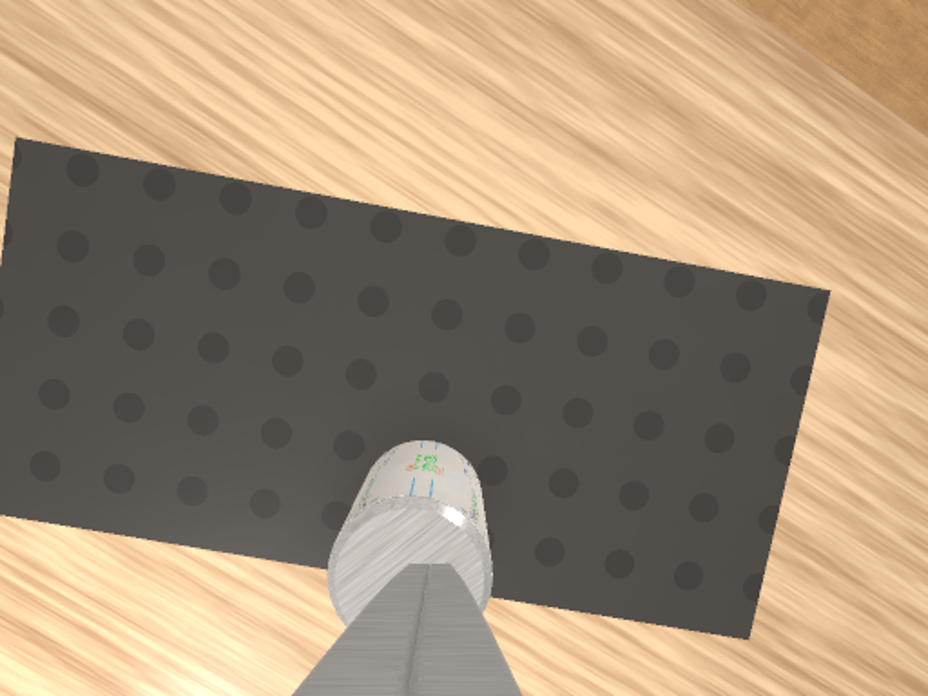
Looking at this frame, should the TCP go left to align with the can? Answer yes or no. Yes
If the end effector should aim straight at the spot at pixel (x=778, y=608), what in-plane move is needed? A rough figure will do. 212 mm to the right, 116 mm down
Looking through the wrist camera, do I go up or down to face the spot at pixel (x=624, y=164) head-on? Up
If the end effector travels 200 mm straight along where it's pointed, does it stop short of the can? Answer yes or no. No
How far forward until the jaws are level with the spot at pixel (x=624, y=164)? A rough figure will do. About 202 mm
